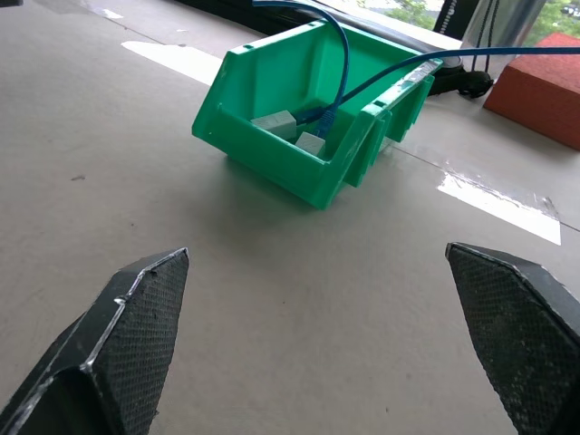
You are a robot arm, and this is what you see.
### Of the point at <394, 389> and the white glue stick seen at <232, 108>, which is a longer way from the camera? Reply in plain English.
I don't see a white glue stick.

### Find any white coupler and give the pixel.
<274, 122>

